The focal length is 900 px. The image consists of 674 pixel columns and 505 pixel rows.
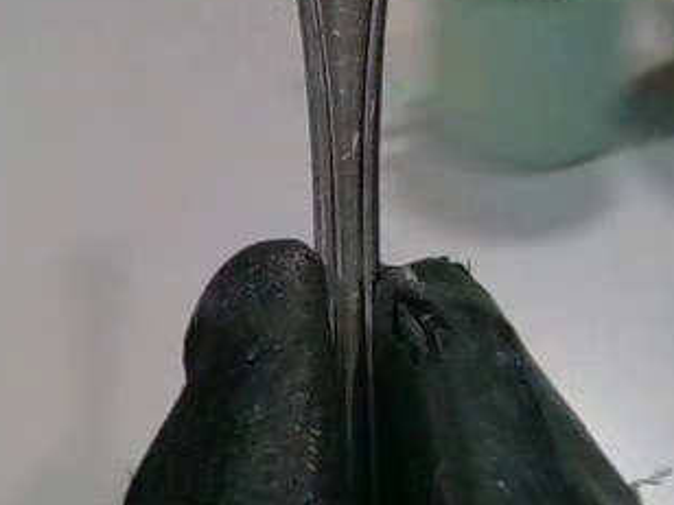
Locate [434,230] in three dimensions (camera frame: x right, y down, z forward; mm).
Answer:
(35, -8, 330)

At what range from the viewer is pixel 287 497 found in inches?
2.43

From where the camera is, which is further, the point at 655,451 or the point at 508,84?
the point at 508,84

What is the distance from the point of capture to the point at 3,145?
0.40 m

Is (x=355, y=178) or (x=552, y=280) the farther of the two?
(x=552, y=280)

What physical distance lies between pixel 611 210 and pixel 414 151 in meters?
0.08

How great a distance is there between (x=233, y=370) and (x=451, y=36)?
0.28 meters

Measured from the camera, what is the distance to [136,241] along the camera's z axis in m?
0.33

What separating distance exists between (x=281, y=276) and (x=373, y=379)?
13 millimetres

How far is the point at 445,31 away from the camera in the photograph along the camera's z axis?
1.096 ft

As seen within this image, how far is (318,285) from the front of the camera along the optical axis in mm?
87

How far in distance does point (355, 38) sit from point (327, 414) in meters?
0.05

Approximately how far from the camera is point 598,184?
0.35 metres

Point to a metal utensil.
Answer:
(340, 14)

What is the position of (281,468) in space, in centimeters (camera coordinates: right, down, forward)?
(-0.4, 1.5, 6.3)

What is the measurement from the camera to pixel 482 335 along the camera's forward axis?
7.7cm

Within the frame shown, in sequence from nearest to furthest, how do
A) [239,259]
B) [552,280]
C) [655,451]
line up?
[239,259]
[655,451]
[552,280]

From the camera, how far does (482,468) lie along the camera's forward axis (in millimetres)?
64
